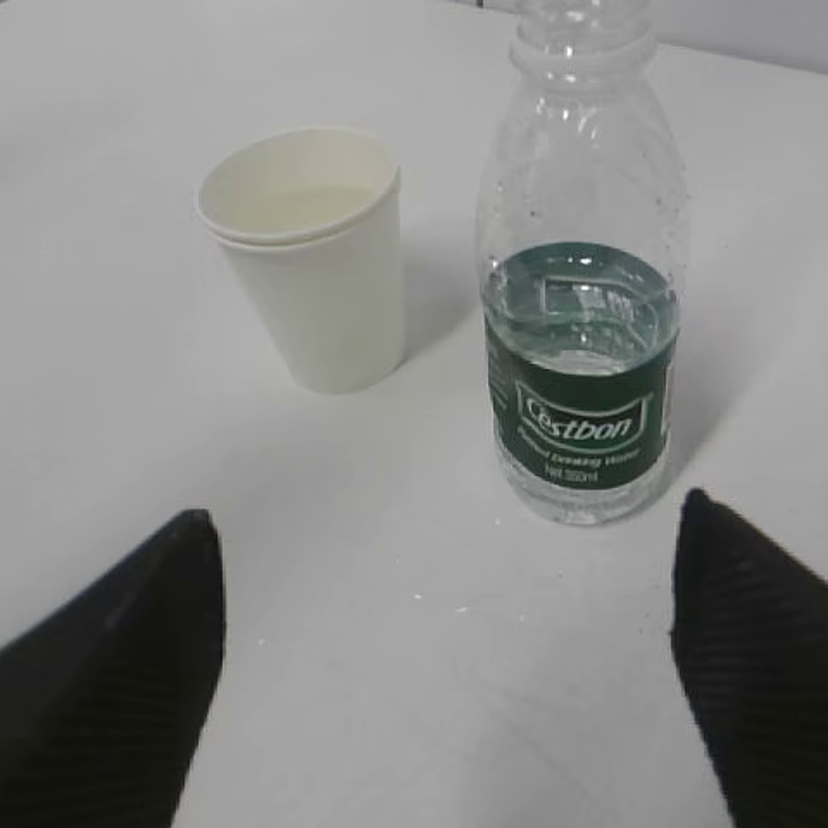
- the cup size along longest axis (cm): 10.4
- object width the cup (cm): 6.5
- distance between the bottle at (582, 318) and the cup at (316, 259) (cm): 10.6
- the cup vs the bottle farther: cup
